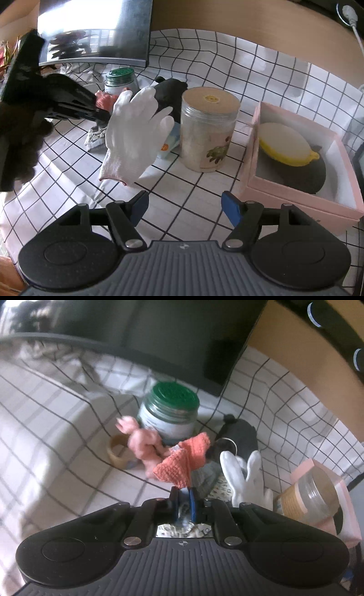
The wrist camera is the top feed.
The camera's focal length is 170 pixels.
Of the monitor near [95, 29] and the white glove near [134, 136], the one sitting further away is the monitor.
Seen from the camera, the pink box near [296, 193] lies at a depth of 15.5 cm.
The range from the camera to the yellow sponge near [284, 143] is 24.4 cm.
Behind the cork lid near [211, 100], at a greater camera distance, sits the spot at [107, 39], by 12.9 cm.
